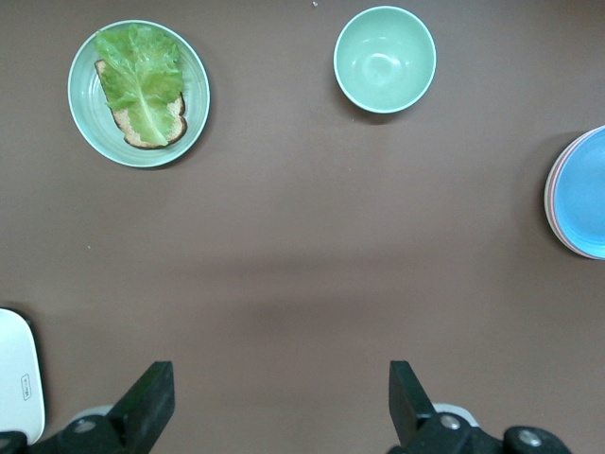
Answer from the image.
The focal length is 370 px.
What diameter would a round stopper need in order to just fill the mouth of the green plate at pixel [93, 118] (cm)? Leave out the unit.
19.1

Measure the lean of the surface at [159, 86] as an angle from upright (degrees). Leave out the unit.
65

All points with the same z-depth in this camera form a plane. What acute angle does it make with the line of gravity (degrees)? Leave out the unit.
83

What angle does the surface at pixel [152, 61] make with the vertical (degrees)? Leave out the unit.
74

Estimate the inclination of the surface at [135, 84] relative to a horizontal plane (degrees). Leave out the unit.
8

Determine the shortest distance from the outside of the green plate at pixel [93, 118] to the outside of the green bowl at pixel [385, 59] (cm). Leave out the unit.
17.7

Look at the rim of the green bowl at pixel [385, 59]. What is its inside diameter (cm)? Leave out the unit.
12.5

